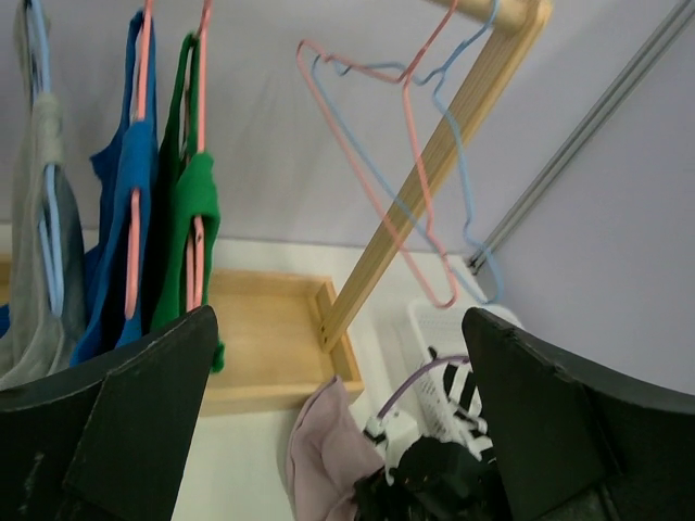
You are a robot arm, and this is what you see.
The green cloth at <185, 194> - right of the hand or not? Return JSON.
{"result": false}
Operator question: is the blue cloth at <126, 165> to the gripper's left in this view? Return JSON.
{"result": true}
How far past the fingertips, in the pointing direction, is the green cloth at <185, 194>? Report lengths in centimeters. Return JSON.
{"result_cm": 14}
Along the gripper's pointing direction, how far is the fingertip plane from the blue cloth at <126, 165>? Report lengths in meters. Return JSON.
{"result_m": 0.14}
